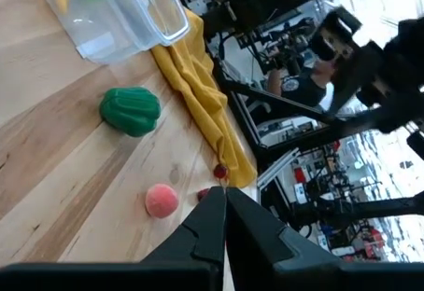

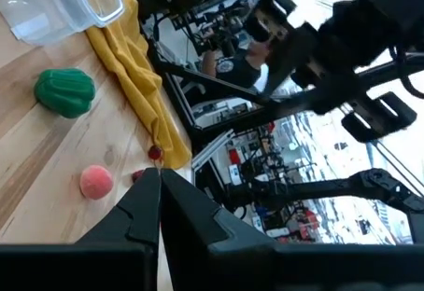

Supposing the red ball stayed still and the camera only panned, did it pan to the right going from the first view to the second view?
yes
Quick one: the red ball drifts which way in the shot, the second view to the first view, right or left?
right
